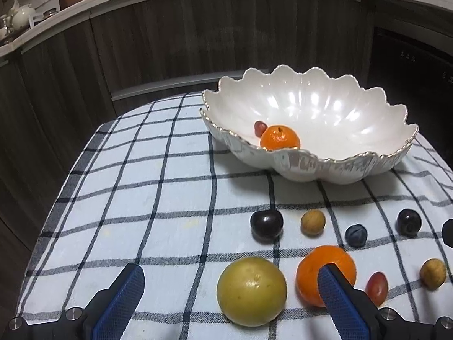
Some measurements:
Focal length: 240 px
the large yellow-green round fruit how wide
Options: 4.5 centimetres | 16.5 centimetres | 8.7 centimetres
4.5 centimetres
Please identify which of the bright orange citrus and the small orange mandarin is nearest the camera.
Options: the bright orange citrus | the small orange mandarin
the bright orange citrus
